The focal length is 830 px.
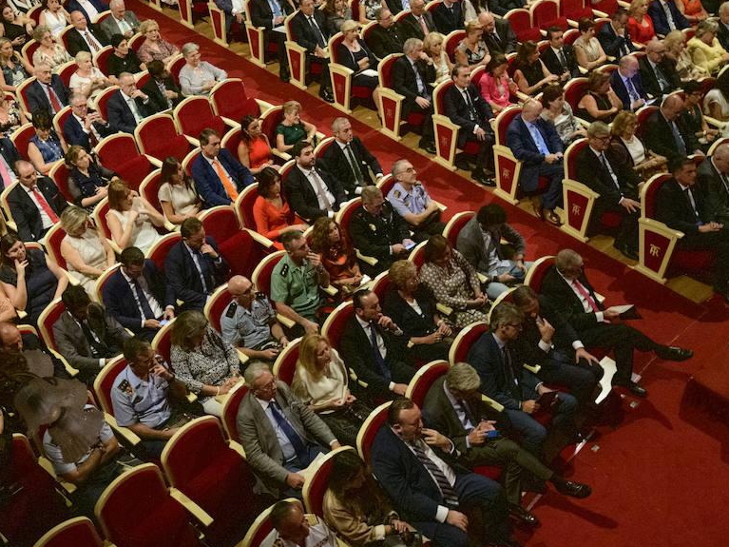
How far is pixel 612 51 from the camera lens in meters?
7.83

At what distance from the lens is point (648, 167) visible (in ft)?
20.5

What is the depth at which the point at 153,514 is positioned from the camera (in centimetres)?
366

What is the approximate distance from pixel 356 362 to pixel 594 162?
8.09 ft

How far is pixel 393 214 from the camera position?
18.1 ft

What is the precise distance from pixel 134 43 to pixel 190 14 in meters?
2.08

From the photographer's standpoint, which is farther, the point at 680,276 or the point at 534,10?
the point at 534,10

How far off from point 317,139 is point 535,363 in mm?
2755

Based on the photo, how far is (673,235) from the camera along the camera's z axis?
223 inches

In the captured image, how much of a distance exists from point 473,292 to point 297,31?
382 centimetres

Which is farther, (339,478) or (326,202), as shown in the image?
(326,202)

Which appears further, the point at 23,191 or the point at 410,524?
the point at 23,191

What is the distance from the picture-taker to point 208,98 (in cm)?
642

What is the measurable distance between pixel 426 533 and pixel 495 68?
416 cm

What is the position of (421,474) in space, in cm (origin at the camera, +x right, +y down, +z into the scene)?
(26, 93, 398)

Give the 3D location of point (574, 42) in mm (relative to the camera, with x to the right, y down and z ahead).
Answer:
(1852, -2058, 7546)

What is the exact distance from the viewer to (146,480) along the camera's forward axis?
11.8ft

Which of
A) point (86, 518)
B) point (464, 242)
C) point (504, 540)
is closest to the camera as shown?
point (86, 518)

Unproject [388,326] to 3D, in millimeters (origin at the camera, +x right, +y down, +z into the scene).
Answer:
(123, 289, 4623)

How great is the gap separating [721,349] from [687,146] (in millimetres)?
1864

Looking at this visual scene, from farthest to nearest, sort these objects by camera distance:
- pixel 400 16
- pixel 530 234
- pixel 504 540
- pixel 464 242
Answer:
pixel 400 16, pixel 530 234, pixel 464 242, pixel 504 540

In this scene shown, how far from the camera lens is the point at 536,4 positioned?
8.23 metres

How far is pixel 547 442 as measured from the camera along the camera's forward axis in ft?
15.0
